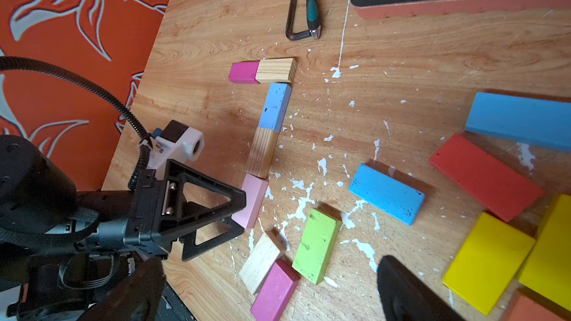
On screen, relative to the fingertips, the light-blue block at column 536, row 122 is higher.
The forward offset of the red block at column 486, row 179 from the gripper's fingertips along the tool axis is 0.077 m.
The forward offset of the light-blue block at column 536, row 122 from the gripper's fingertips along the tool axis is 0.088 m.
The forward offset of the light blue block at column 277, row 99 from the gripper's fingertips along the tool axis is 0.233 m.
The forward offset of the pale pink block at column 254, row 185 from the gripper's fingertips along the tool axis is 0.176 m.
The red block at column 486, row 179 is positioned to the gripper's right.
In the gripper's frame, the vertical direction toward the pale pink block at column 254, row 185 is down.
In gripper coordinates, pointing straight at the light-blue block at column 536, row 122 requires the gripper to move up.
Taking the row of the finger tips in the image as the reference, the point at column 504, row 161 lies above it.
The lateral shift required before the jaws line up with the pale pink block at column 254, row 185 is 0.024 m left.
